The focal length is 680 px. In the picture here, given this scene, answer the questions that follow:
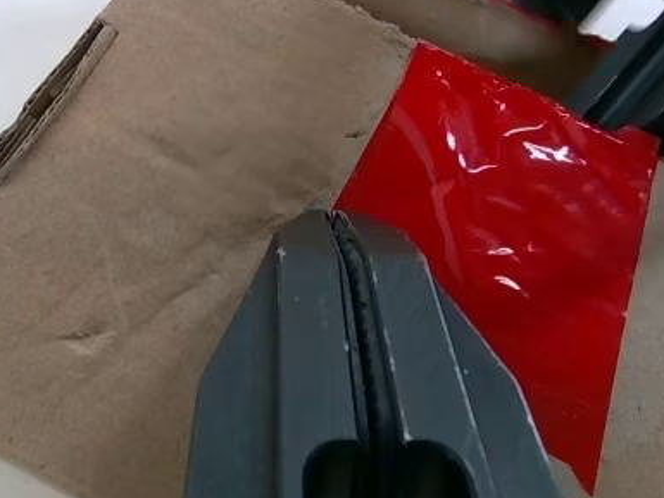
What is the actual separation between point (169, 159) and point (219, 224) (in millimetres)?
13

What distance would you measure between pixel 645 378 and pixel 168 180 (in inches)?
3.18

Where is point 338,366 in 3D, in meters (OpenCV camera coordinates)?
(0.001, 0.011, 0.064)

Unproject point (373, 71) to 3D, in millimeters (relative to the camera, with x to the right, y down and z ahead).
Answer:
(7, -32, 119)

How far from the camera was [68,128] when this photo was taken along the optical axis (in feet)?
0.330

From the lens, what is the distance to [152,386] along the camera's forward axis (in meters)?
0.089

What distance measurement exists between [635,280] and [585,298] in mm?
16

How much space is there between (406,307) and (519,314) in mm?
40

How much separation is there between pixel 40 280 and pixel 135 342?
0.016 metres

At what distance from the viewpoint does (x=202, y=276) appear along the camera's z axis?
0.100 meters

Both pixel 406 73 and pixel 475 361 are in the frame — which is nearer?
pixel 475 361

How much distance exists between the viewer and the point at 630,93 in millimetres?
117

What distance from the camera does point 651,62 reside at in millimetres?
120

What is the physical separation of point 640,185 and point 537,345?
0.039 meters

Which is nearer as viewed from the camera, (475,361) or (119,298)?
(475,361)

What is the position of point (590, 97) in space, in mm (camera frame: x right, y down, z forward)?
(44, -26, 117)

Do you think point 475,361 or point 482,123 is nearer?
point 475,361

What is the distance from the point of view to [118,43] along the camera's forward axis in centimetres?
11.0

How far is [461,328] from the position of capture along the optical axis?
0.230ft

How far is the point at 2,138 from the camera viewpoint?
0.314 ft

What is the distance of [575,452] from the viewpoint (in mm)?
96
